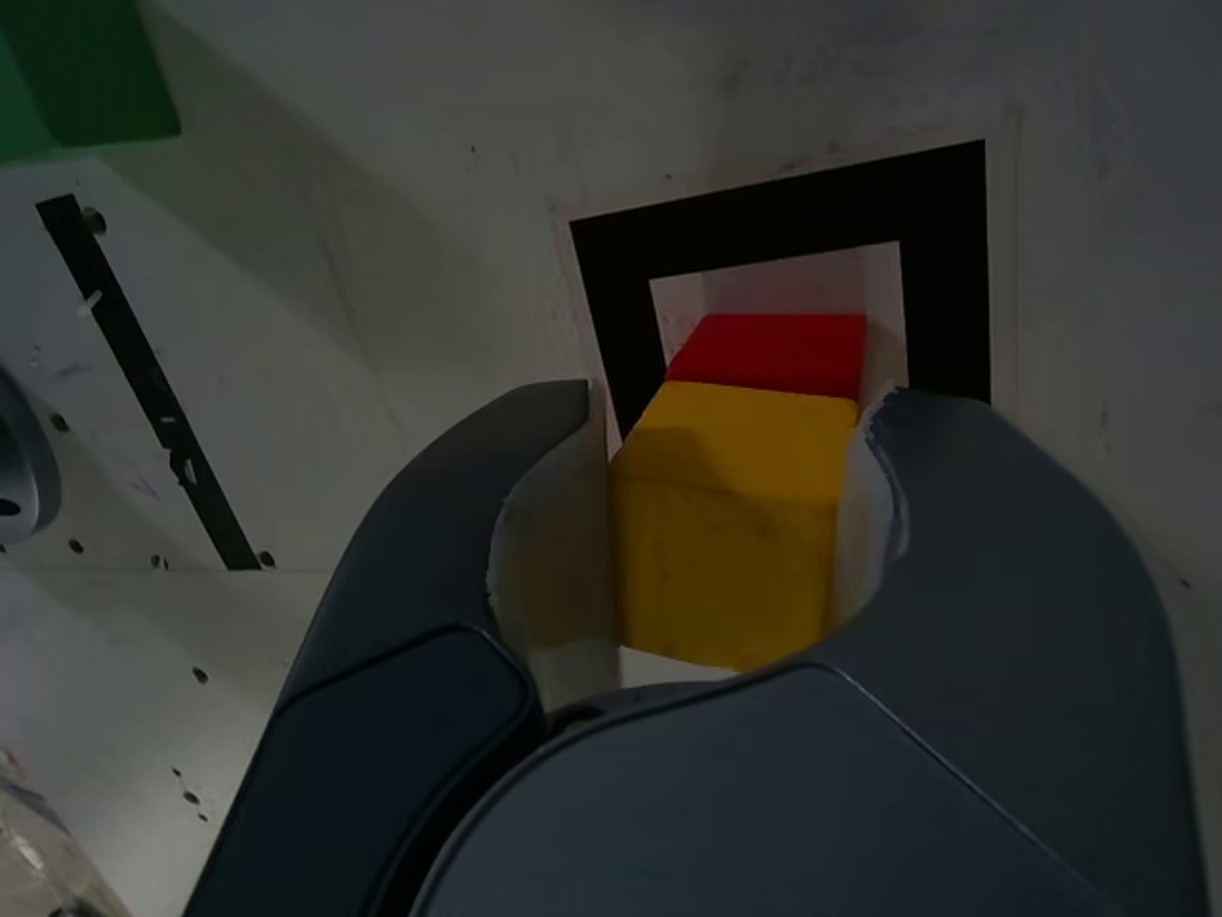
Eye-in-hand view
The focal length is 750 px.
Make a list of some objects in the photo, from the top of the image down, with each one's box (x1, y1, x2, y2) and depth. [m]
- green block: [0, 0, 179, 162]; 0.191 m
- red block: [666, 313, 865, 401]; 0.163 m

